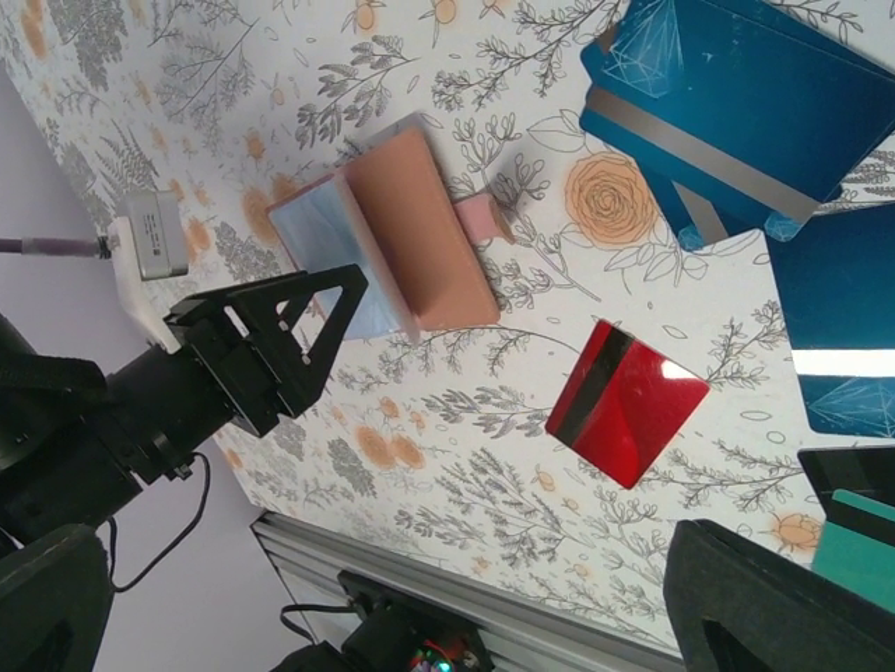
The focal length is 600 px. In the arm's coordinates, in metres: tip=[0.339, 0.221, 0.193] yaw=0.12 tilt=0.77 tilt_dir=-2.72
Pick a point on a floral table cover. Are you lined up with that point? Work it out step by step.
Floral table cover: at (203, 98)
Where the gripper would land if lowered vertically: (772, 194)
Error right in the picture ≈ -0.343 m
Error up in the picture ≈ -0.027 m (as if seen from straight overhead; perspective puts the point's pixel above the landing spot)
Picture right, in the arm's axes = (cos(yaw), sin(yaw)) = (cos(0.12), sin(0.12)) = (0.993, 0.120)
Picture up, in the arm's axes = (-sin(yaw), cos(yaw)) = (-0.120, 0.993)
Move = error right × picture right + error up × picture up = -0.343 × (0.993, 0.120) + (-0.027) × (-0.120, 0.993) = (-0.337, -0.068) m
Goal = tip + move = (0.339, 0.221) + (-0.337, -0.068) = (0.002, 0.153) m
Distance to move = √((-0.337)² + (-0.068)²) = 0.344 m
Lined up (within 0.02 m)? 0.344 ≥ 0.02, so no
